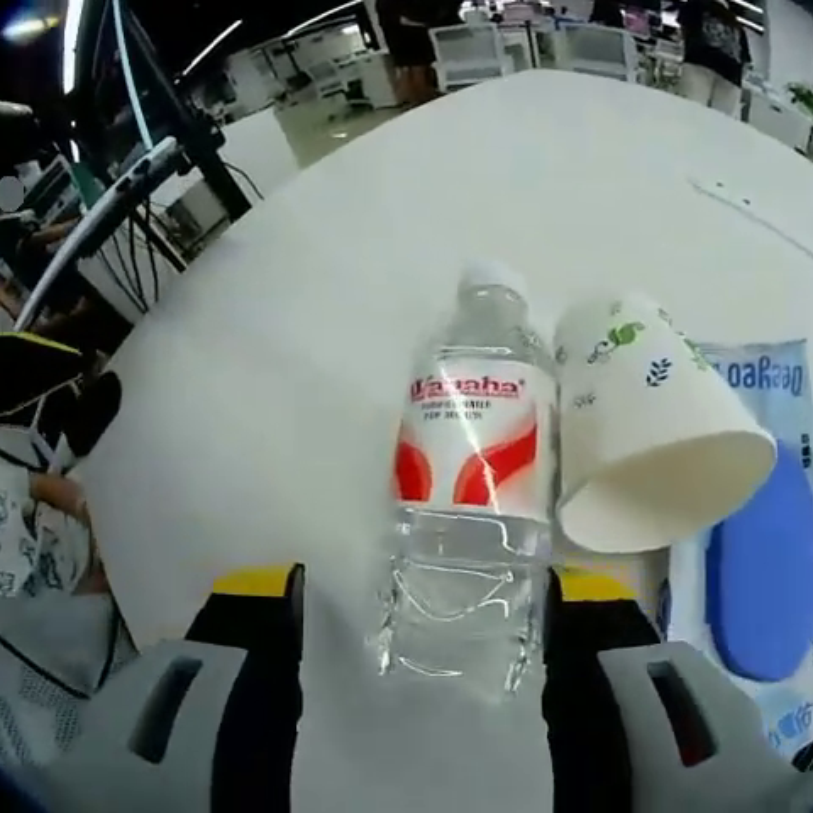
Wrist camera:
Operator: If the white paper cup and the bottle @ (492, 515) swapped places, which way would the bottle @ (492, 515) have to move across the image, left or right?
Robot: right
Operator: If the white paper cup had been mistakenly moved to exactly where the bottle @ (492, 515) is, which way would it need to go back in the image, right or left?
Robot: right
